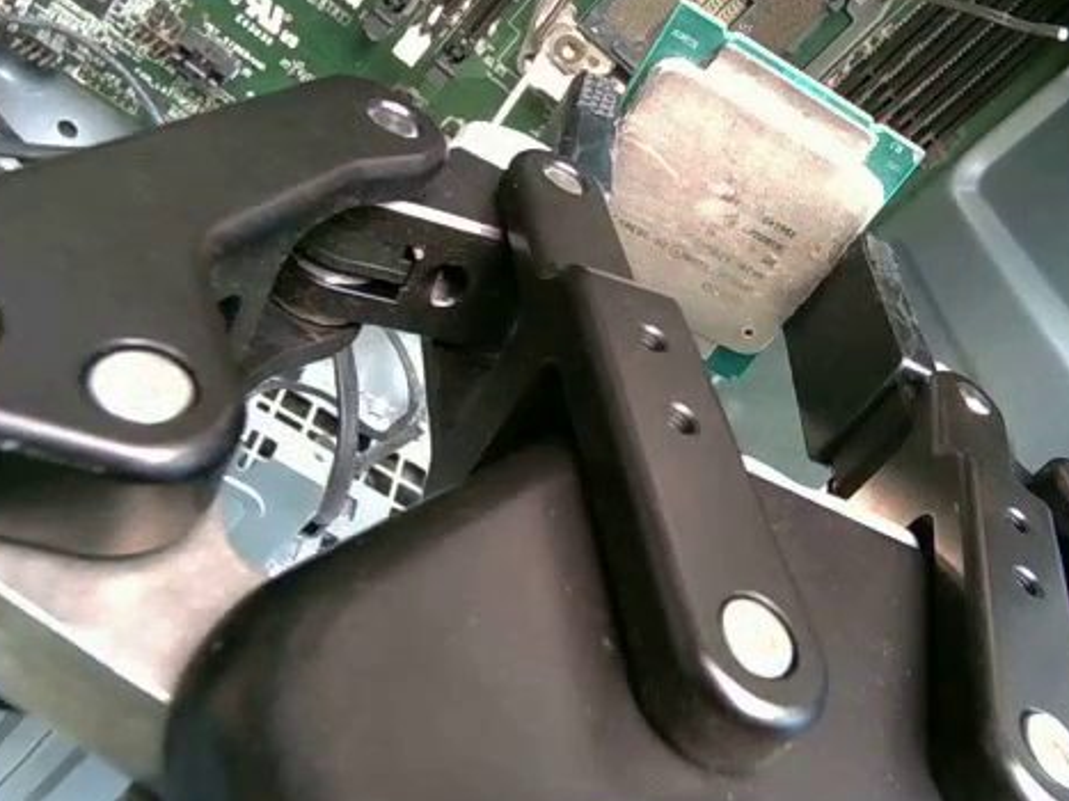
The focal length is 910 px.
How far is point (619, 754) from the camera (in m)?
0.06
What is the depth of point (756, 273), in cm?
15.5
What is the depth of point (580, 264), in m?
0.10
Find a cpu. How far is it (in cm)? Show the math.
Pixel: (745, 193)
Edge pixels: (622, 91), (827, 267)
Apparent span = sqrt((827 - 622)**2 + (267 - 91)**2) = 270 px
Actual span ~ 4.5 cm
Distance = focal length * actual span / apparent span = 910 * 4.5 / 270 = 15.2 cm
